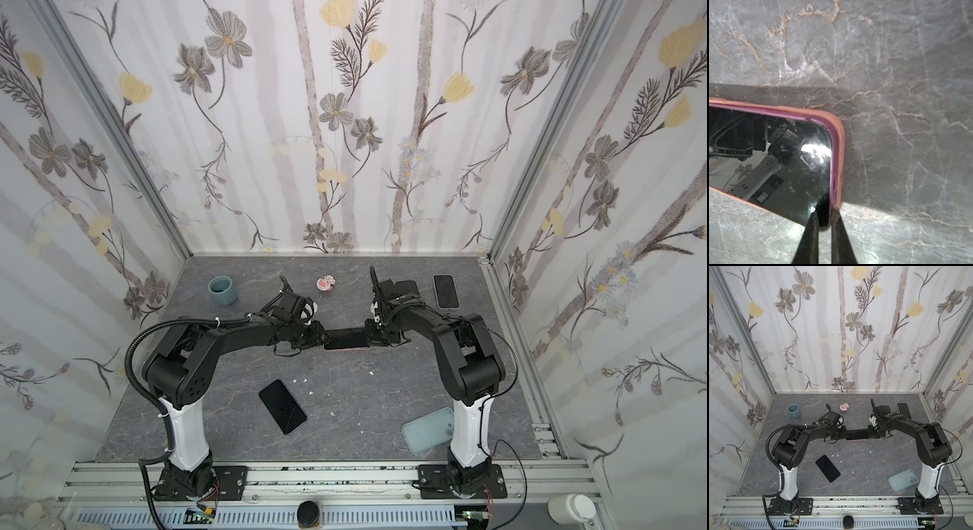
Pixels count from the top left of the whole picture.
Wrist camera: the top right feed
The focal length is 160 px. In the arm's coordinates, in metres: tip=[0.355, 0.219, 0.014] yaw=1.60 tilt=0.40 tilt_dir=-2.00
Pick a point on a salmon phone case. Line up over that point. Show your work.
Salmon phone case: at (840, 147)
Spot straight below the gripper: (825, 213)
Error right in the picture ≈ 0.007 m
Error up in the picture ≈ 0.042 m
Picture right, in the arm's axes = (cos(yaw), sin(yaw)) = (cos(1.60), sin(1.60)) = (-0.029, 1.000)
Picture up, in the arm's axes = (-sin(yaw), cos(yaw)) = (-1.000, -0.029)
Move = error right * picture right + error up * picture up = 0.007 * (-0.029, 1.000) + 0.042 * (-1.000, -0.029) = (-0.042, 0.006) m
New position = tip + move = (0.355, 0.219) + (-0.042, 0.006) = (0.313, 0.225) m
Length of the move = sqrt((-0.042)^2 + 0.006^2) = 0.042 m
Lined up to begin with (within 0.02 m)? 0.042 >= 0.02, so no
